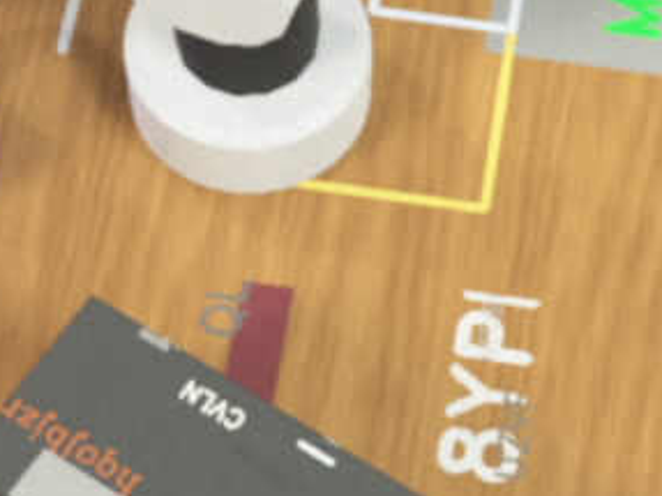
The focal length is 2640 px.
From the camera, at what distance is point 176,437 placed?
71.4 cm

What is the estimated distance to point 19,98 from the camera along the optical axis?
2.795 feet

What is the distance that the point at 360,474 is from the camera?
2.325ft

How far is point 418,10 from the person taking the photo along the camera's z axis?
2.845ft

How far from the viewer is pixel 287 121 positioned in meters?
0.81

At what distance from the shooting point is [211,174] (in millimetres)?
824

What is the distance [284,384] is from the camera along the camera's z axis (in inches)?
31.62

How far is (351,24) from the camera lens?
823 millimetres

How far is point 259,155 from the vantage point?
0.81 metres
